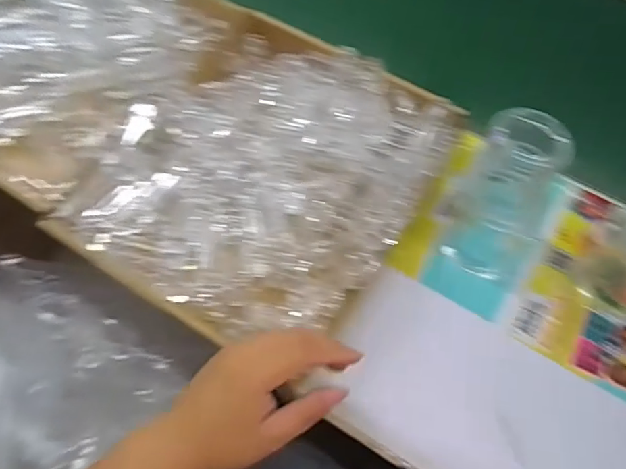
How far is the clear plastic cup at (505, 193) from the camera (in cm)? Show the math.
Endpoints: (546, 114), (465, 269)
True size ≈ 14.5 cm
Size in pixels = √((546 - 465)² + (269 - 114)²) = 175 px
Focal length ≈ 520 px
Depth = focal length × true size / size in pixels = 520 × 14.5 / 175 = 43.1 cm
